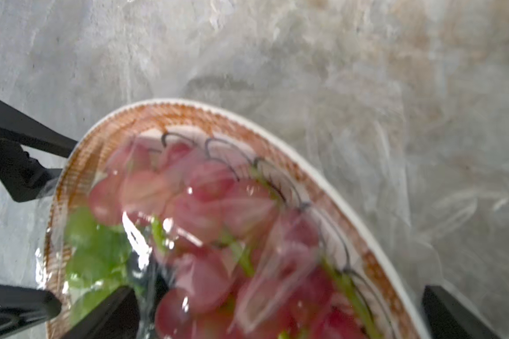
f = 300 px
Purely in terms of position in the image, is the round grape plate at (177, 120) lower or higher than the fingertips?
Higher.

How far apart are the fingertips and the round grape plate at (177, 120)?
About 72 millimeters.

